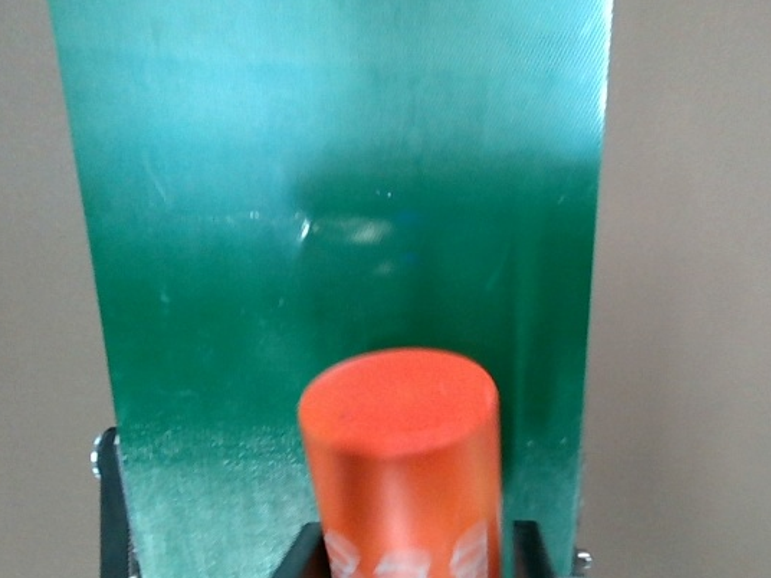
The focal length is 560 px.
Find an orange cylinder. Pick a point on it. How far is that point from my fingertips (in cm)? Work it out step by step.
Where the fingertips would meet: at (422, 550), depth ≈ 16.4 cm
Orange cylinder: at (406, 506), depth ≈ 11.9 cm
Forward = object depth − fingertip depth = 11.9 − 16.4 = -4.5 cm
Right of the fingertips ≈ -0.1 cm
Down from the fingertips ≈ -2.6 cm
Straight-line distance = √(forward² + right² + down²) = √((-4.5)² + (-0.1)² + (-2.6)²) = 5.2 cm
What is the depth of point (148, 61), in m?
0.143
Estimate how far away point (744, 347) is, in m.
0.260
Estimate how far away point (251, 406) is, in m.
0.174
